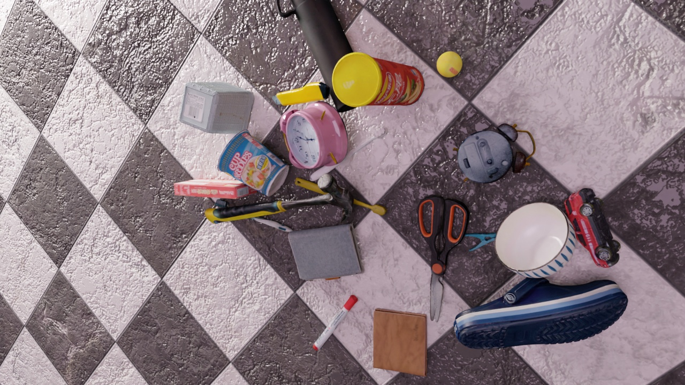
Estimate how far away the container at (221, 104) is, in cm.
94.2
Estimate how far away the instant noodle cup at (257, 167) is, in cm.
93.9
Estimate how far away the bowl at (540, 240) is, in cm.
74.8
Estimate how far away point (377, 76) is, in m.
0.71
